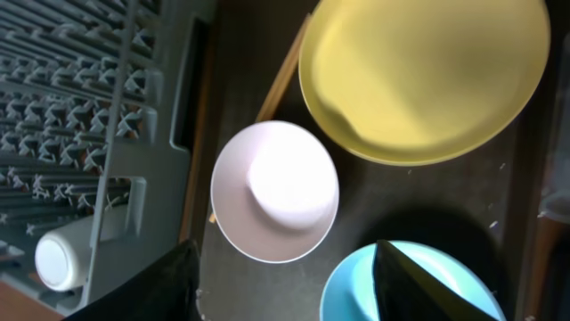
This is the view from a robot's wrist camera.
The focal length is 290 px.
The blue bowl @ x=354, y=290 and the white bowl @ x=273, y=193: how much farther off is the second one?
roughly 1.6 in
Do you think the spot at x=142, y=113 or the spot at x=419, y=254 is closer to the camera?
the spot at x=419, y=254
Let me know the depth of the spot at x=212, y=267.
roughly 12.5 in
Camera distance of the spot at x=202, y=117?
roughly 13.2 in
The spot at x=299, y=27 nearer to the lens than the spot at x=137, y=304?
no
What's the distance to the spot at x=325, y=130 from the camera position?
roughly 10.2 in
